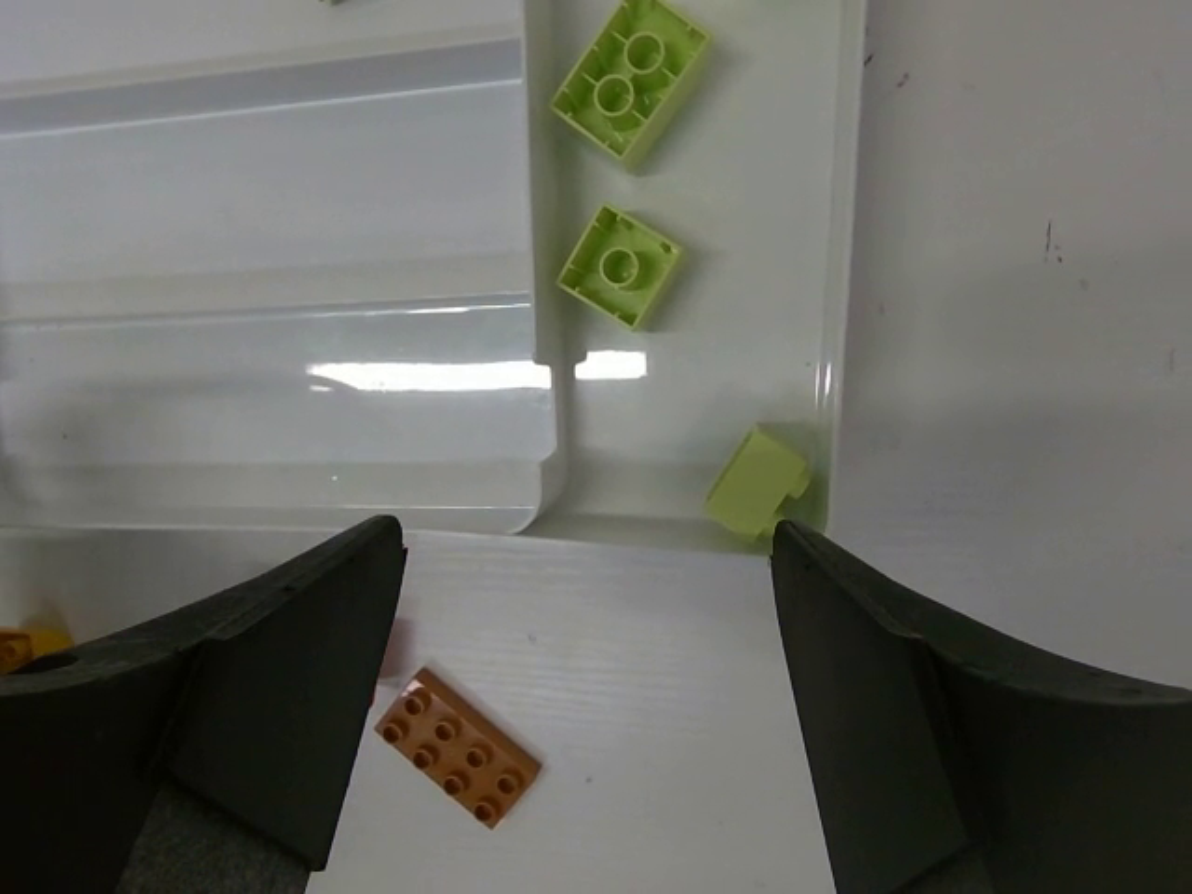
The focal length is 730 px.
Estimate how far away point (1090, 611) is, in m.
0.251
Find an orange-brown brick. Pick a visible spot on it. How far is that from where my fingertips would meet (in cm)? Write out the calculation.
Where the fingertips would meet: at (583, 536), depth ≈ 14.9 cm
Orange-brown brick: at (460, 747), depth ≈ 29.2 cm
Ahead = object depth - fingertip depth = 29.2 - 14.9 = 14.3 cm
Right of the fingertips ≈ -5.5 cm
Down from the fingertips ≈ 10.4 cm
Total distance = sqrt(ahead^2 + right^2 + down^2) = sqrt(14.3^2 + (-5.5)^2 + 10.4^2) = 18.5 cm
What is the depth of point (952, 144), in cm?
24.2
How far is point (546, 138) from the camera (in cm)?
25.6
